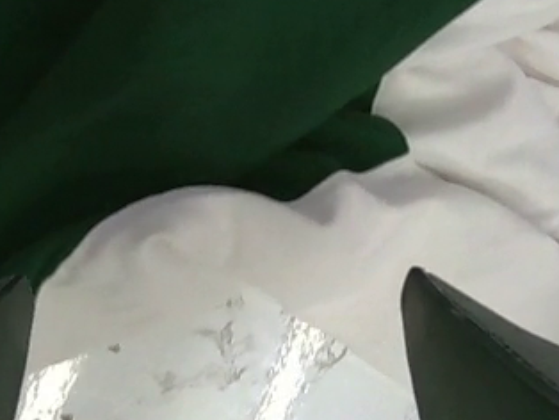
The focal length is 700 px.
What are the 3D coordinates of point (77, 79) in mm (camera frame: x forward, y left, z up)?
(209, 62, 40)

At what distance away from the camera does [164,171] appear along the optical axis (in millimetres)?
227

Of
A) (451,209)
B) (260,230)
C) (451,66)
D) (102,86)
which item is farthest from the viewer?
(451,66)

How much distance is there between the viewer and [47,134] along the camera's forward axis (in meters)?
0.20

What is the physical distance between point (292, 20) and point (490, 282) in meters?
0.15

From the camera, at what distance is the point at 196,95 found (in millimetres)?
222

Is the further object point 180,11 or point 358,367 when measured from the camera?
point 358,367

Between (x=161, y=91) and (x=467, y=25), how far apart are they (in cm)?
15.5

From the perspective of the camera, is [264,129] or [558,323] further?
[558,323]

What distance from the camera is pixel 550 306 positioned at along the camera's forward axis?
1.190 feet

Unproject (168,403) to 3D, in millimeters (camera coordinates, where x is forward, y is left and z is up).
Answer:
(277, 45, -78)

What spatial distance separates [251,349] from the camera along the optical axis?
291 mm

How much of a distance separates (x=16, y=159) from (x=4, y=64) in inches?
1.38

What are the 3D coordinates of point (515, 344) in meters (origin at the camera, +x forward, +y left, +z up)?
(0.110, -0.036, -0.021)

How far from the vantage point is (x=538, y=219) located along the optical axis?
1.065ft

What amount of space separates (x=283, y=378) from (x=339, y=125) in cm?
11.2

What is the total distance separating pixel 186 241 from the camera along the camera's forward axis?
21.9 cm

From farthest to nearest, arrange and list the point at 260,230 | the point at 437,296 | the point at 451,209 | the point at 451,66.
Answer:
the point at 451,66
the point at 451,209
the point at 260,230
the point at 437,296

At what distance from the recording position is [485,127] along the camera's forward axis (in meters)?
0.31

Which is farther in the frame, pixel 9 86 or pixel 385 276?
pixel 385 276

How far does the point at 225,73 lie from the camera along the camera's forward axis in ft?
0.74

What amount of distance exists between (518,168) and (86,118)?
19.4 cm

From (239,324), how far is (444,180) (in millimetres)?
103
